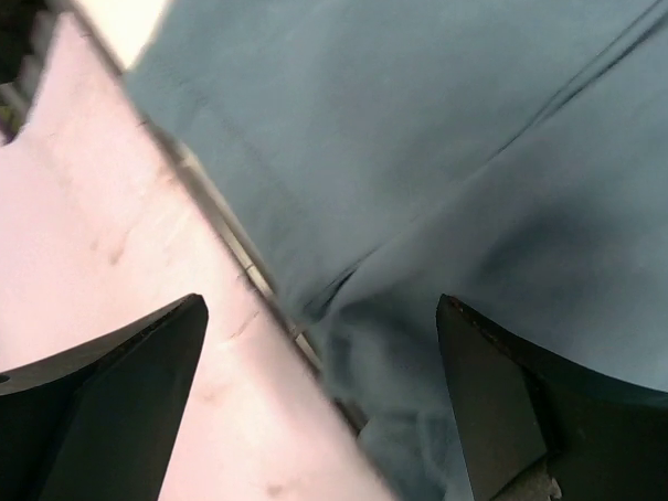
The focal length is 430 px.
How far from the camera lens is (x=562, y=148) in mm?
124

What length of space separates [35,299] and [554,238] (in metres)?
0.354

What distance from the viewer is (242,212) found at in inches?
7.61

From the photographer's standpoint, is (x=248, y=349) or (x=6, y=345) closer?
(x=248, y=349)

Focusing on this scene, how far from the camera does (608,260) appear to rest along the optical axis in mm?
127

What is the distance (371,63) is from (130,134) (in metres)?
0.130

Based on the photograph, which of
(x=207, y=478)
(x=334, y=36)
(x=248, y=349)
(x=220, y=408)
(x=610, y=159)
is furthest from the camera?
(x=207, y=478)

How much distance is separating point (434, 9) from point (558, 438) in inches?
4.78

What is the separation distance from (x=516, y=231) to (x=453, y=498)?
11.4cm

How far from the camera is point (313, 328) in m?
0.192

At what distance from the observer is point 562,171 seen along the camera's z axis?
0.414 feet

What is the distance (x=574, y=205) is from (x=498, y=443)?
0.075 meters

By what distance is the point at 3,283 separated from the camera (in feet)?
1.139

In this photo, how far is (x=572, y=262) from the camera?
13.2cm

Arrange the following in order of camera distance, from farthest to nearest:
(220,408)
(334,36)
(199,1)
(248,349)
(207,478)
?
1. (207,478)
2. (220,408)
3. (248,349)
4. (199,1)
5. (334,36)

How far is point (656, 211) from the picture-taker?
117 mm

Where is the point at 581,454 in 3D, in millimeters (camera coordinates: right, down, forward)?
(36, 29, 61)

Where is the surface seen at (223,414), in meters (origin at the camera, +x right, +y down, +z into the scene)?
(-0.062, 0.093, 0.243)

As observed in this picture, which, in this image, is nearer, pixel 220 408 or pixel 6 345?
pixel 220 408

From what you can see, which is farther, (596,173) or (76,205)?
(76,205)

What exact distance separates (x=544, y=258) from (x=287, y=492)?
0.187 meters

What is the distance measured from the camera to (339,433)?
0.199 meters

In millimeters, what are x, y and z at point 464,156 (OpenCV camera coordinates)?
(42, -30, 139)
